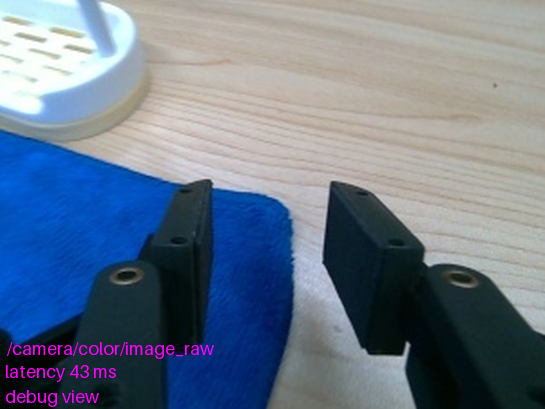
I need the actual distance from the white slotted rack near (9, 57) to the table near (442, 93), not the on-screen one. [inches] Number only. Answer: 7.9
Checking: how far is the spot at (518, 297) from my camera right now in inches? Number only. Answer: 5.1
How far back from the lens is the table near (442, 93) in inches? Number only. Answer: 7.0
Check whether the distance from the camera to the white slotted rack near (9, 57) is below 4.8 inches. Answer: No
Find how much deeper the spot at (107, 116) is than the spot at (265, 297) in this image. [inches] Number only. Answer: 1.5
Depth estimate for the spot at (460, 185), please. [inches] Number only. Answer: 6.0
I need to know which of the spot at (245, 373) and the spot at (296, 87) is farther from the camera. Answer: spot at (296, 87)
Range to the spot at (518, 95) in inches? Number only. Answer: 7.0
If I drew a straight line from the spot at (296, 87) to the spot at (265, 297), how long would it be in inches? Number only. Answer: 4.0
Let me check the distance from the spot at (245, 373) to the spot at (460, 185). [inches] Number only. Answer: 4.0
